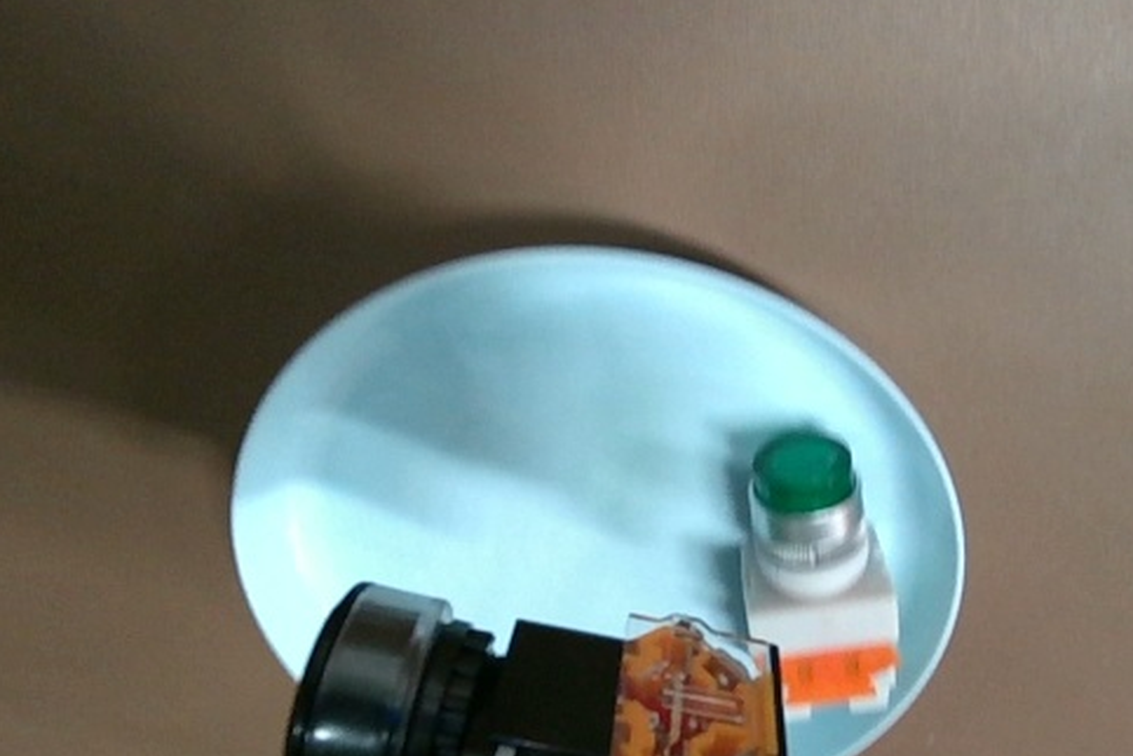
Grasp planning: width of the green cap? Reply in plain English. In reality, the green cap is 23mm wide.
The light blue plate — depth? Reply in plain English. The distance between the lens and the light blue plate is 227mm.
